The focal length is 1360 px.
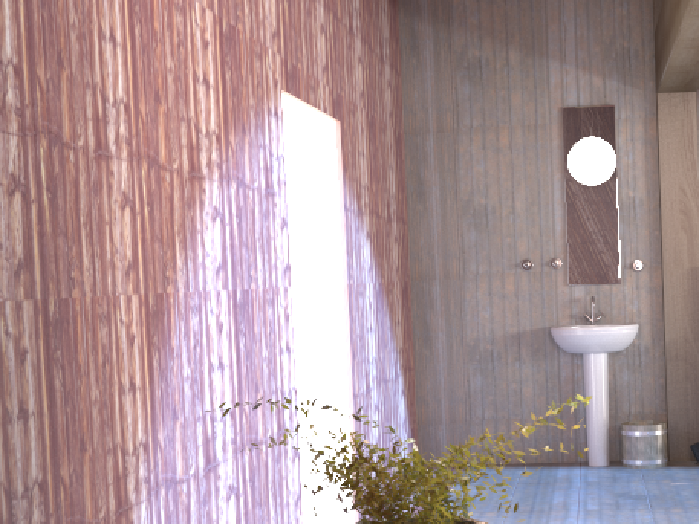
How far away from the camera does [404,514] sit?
282 centimetres

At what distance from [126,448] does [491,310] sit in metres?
5.61

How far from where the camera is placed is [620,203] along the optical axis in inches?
359

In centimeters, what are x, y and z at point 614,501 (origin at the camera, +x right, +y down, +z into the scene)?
(149, 135, 748)

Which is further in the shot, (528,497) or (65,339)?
(528,497)

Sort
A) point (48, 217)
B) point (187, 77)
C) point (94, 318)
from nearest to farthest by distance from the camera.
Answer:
1. point (48, 217)
2. point (94, 318)
3. point (187, 77)

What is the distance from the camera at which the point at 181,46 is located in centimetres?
460

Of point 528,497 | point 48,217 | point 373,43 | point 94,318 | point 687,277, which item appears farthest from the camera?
point 687,277

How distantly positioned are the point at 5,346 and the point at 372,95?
17.3 feet

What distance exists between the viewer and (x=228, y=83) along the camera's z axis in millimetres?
5141

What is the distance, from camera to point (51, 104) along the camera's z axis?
351 centimetres

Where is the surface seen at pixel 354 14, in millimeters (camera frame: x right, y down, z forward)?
(31, -1385, 7740)

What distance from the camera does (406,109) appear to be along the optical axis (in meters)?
9.38

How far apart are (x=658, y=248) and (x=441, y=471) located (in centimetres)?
645

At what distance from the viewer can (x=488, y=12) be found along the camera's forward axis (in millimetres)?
9279

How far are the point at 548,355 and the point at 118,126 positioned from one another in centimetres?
568

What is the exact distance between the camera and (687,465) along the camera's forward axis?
28.7ft

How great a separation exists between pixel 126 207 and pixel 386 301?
444 cm

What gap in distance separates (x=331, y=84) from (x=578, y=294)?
2925mm

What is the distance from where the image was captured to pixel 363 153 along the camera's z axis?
25.6 ft

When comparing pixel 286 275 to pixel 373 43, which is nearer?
pixel 286 275

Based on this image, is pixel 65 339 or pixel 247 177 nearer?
pixel 65 339

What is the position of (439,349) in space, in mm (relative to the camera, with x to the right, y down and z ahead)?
(623, 602, 9319)
